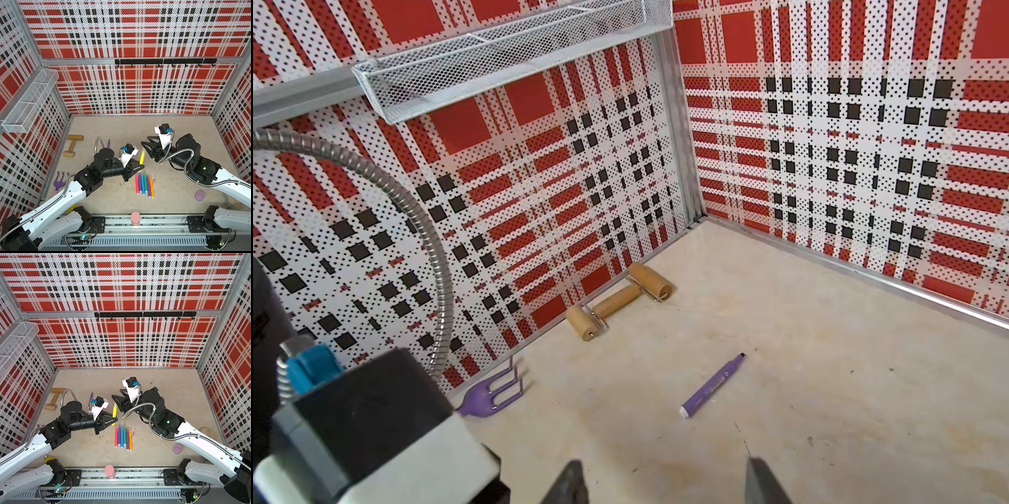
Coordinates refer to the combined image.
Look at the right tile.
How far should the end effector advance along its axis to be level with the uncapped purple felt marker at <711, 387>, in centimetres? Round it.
Around 34 centimetres to go.
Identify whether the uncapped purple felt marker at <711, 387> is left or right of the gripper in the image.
Right!
